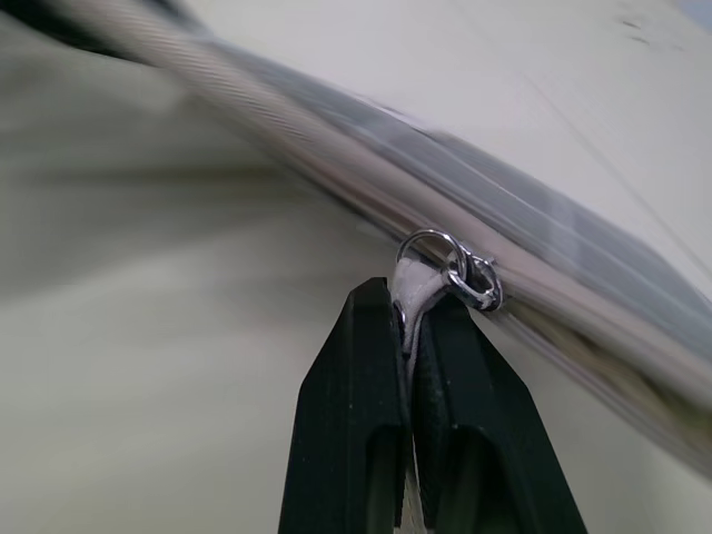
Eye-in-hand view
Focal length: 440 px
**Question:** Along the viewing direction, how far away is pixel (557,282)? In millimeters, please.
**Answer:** Approx. 76 millimeters.

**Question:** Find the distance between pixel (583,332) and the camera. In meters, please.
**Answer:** Approx. 0.071 meters.

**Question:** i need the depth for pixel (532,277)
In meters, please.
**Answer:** Approx. 0.077 meters.

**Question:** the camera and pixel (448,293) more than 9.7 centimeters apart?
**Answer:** No.

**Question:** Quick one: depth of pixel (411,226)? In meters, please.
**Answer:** Approx. 0.083 meters.

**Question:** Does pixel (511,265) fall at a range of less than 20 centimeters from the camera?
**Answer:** Yes.

